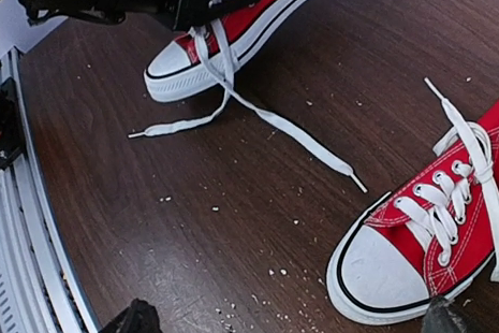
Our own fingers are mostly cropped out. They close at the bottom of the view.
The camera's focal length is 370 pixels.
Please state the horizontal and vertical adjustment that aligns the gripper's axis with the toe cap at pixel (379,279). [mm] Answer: right 58 and down 83
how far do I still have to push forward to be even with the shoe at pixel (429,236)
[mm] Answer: 110
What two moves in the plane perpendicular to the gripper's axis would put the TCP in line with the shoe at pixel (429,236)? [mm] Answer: right 94 and down 67
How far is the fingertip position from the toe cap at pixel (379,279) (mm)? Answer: 135
